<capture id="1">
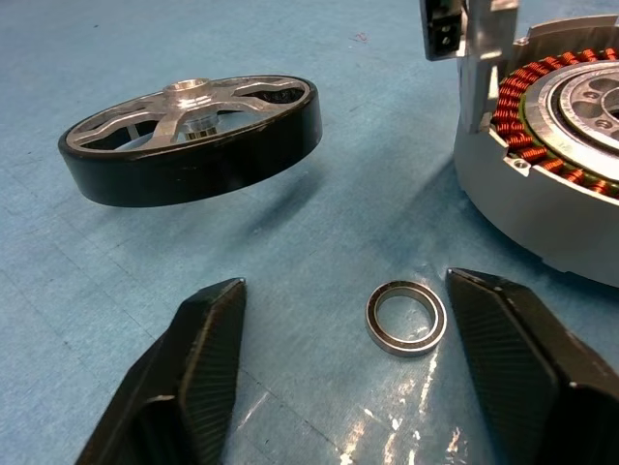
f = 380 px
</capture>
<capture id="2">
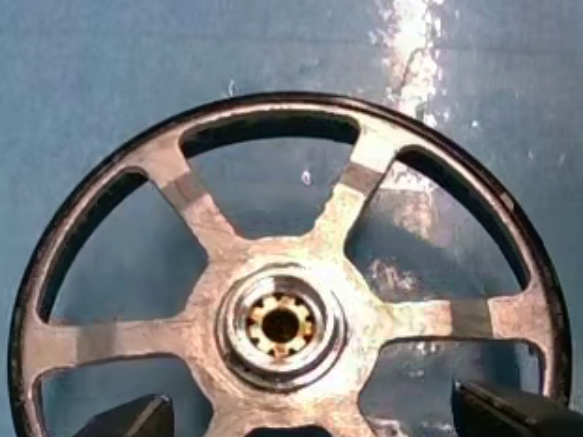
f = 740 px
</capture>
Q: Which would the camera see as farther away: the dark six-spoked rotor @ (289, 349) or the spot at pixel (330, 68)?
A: The spot at pixel (330, 68)
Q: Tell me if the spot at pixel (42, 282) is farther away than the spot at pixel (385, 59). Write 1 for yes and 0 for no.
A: 0
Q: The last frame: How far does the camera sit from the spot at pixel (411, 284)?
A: 13.8 cm
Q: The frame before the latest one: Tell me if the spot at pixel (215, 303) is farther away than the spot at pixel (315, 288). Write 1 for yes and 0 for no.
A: 0
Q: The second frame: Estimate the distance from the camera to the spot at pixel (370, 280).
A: 13.8 cm
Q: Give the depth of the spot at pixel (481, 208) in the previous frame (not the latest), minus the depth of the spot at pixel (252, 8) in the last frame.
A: -6.9 cm
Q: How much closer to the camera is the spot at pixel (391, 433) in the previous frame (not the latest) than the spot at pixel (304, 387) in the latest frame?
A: 2.4 cm
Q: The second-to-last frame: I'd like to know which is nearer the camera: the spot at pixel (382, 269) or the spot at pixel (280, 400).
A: The spot at pixel (280, 400)
